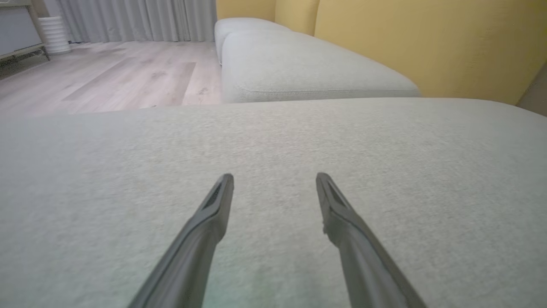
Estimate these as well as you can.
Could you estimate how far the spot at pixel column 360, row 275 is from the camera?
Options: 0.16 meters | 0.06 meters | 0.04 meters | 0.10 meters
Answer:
0.06 meters
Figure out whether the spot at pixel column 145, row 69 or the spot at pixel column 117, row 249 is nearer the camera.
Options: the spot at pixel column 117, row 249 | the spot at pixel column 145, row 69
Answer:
the spot at pixel column 117, row 249
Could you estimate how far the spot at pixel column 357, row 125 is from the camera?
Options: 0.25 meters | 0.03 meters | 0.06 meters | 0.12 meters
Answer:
0.25 meters
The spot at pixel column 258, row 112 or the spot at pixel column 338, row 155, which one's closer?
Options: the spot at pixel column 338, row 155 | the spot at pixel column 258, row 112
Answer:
the spot at pixel column 338, row 155
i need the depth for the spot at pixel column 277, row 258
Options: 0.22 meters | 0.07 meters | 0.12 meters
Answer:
0.12 meters
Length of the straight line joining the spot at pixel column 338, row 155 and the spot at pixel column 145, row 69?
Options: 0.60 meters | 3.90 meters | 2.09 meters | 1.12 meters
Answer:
2.09 meters
